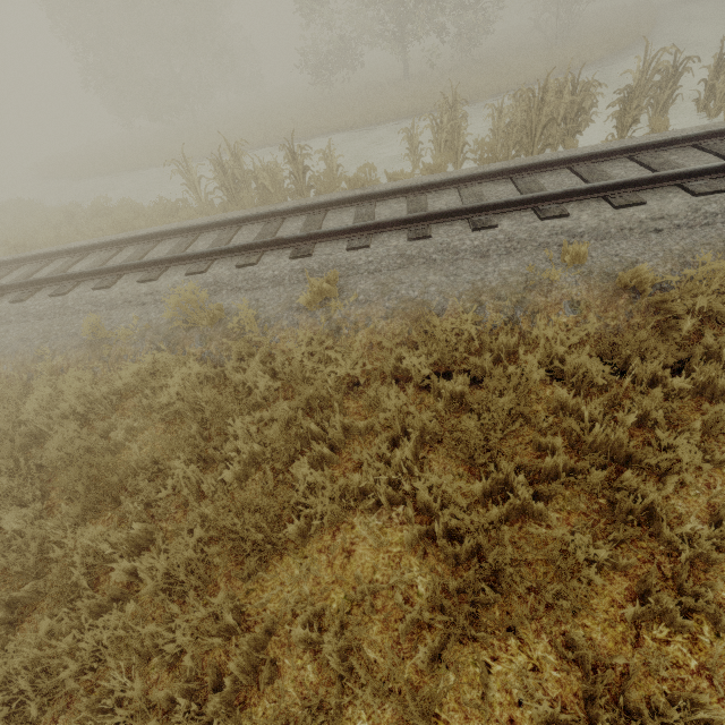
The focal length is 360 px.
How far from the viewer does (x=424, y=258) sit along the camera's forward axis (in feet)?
17.9

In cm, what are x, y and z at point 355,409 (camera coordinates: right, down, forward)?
(-9, 55, 423)

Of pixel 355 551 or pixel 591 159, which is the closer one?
pixel 355 551

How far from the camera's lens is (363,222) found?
20.0 feet

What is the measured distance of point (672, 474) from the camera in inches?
117

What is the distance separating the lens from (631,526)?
2.85 meters

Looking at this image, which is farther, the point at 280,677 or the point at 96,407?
the point at 96,407

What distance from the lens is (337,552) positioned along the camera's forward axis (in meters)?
3.15

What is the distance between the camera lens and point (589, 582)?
102 inches

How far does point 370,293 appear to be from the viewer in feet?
16.8

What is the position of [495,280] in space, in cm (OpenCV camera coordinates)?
(175, -108, 477)

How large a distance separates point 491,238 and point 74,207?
56.0ft

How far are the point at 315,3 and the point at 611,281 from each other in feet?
76.9

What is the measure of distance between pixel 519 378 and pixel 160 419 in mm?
4311

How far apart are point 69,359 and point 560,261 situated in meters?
7.44

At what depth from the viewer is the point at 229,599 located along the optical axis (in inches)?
109

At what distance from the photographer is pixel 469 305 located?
4.64 meters

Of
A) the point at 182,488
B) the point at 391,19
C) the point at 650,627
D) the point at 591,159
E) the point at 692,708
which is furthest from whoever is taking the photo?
the point at 391,19

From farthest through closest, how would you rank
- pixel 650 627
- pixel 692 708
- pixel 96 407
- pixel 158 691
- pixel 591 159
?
pixel 591 159 > pixel 96 407 > pixel 158 691 > pixel 650 627 > pixel 692 708

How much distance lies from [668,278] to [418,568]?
162 inches

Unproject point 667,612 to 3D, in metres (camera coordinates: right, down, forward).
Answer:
(1.95, 1.60, 2.32)

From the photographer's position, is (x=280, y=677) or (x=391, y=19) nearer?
(x=280, y=677)
